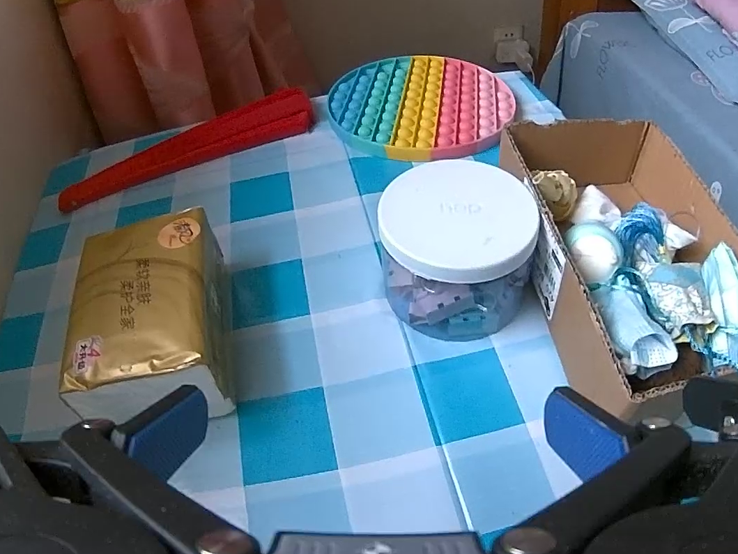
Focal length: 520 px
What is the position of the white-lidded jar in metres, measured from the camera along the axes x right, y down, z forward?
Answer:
[0.047, -0.025, 0.300]
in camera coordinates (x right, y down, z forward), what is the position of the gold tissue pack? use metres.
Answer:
[-0.133, 0.018, 0.288]
